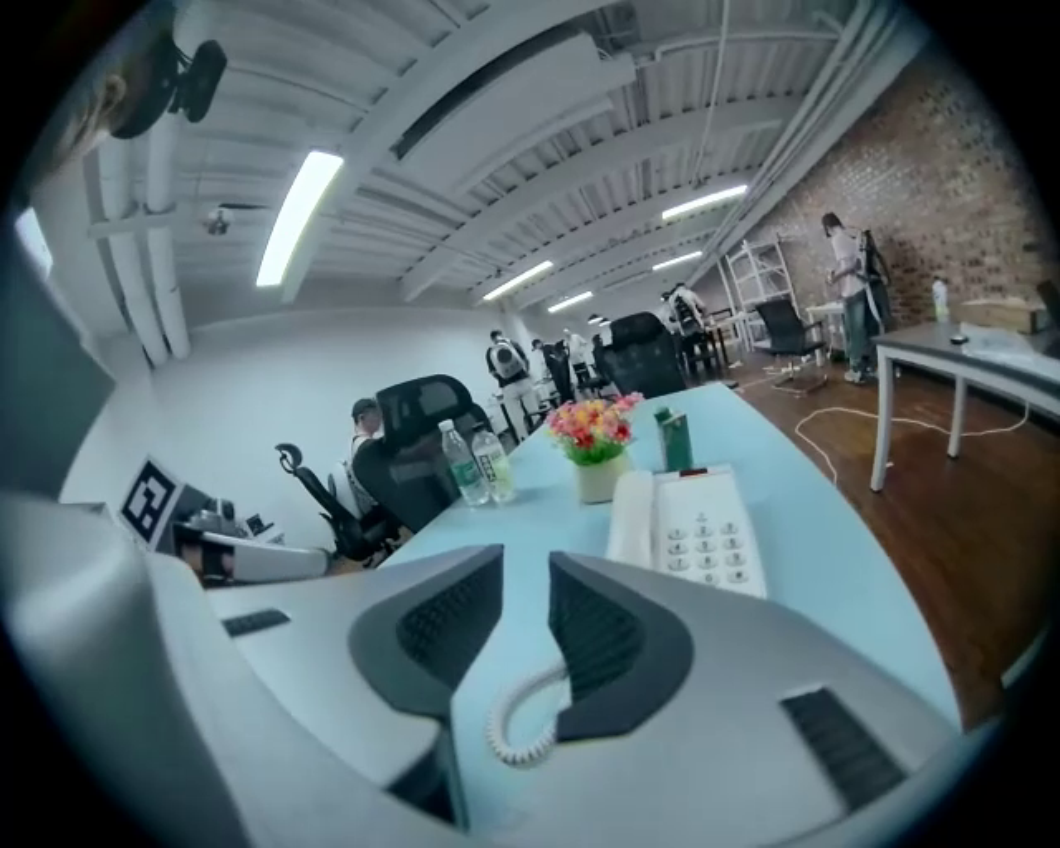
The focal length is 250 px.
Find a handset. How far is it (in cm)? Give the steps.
Location: (635, 517)
Opposite edges: (611, 518), (653, 519)
Apparent size = sqrt((653 - 611)^2 + (519 - 518)^2) = 42 px
Physical size: about 5.2 cm
Distance from the camera = focal length * physical size / apparent size = 250 * 5.2 / 42 = 31.0 cm
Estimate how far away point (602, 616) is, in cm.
6.8
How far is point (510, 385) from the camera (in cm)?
334.6
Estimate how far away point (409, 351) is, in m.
3.219
